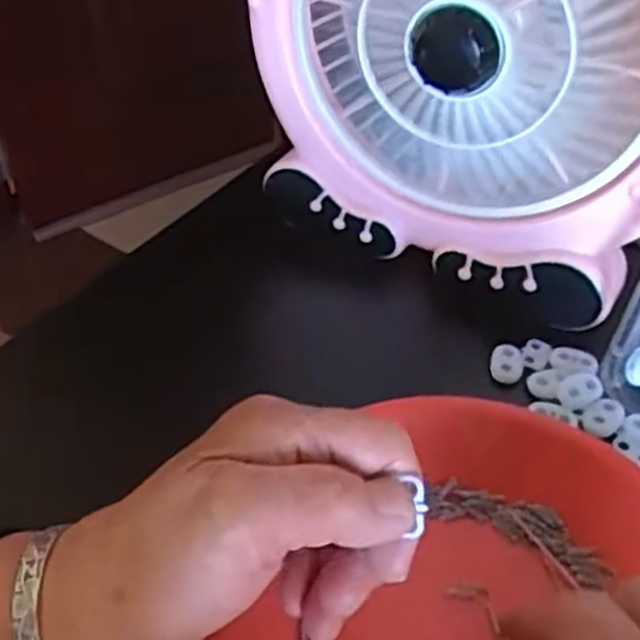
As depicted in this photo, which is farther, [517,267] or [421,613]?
[517,267]

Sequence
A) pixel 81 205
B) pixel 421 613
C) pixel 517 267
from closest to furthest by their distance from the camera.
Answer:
1. pixel 421 613
2. pixel 517 267
3. pixel 81 205

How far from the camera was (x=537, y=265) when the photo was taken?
16.48 inches

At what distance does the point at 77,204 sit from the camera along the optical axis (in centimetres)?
160.1

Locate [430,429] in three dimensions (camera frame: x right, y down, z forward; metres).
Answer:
(0.047, 0.047, 0.372)

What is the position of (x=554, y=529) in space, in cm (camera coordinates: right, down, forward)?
(9.5, 8.5, 35.7)

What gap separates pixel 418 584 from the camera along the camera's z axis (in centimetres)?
34.1

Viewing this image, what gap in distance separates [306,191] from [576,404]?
182 millimetres

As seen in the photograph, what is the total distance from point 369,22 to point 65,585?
0.947 feet

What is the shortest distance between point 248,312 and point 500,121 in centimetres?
19.8

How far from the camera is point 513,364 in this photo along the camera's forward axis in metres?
0.419

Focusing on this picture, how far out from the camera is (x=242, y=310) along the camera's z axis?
50.7 cm

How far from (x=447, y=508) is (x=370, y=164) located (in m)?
0.190

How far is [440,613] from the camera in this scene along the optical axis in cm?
33.4

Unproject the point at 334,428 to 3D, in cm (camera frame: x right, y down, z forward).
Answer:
(0.3, 3.2, 25.2)

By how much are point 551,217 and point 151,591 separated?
0.894 ft

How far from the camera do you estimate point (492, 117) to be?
385mm

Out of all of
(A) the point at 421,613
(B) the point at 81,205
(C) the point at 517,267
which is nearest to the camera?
(A) the point at 421,613

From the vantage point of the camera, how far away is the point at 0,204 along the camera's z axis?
5.081ft

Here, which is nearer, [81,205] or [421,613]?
[421,613]

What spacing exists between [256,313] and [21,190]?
3.970 ft

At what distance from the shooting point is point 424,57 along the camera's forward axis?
0.383 meters
